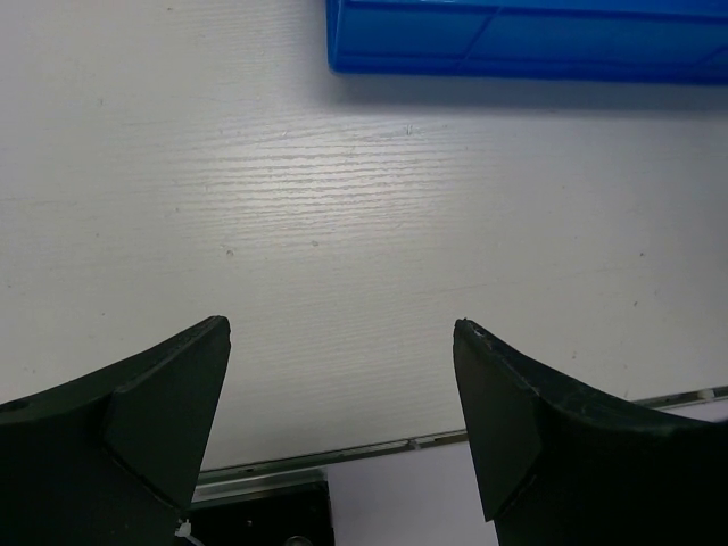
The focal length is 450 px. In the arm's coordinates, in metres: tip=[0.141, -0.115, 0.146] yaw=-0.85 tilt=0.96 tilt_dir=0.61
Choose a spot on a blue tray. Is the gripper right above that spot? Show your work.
Blue tray: pixel (628, 40)
Going straight down, the gripper lands at: (315, 317)
Error right in the image ≈ 0.180 m
Error up in the image ≈ 0.165 m
Image right, in the arm's axes = (cos(yaw), sin(yaw)) = (cos(-0.85), sin(-0.85)) = (0.660, -0.751)
Image up, in the arm's axes = (-sin(yaw), cos(yaw)) = (0.751, 0.660)
Move = error right × image right + error up × image up = 0.180 × (0.660, -0.751) + 0.165 × (0.751, 0.660) = (0.243, -0.026) m
Target = tip + move = (0.141, -0.115) + (0.243, -0.026) = (0.384, -0.141) m
Distance to move = √(0.243² + (-0.026)²) = 0.244 m
Lined up (within 0.02 m)? 0.244 ≥ 0.02, so no
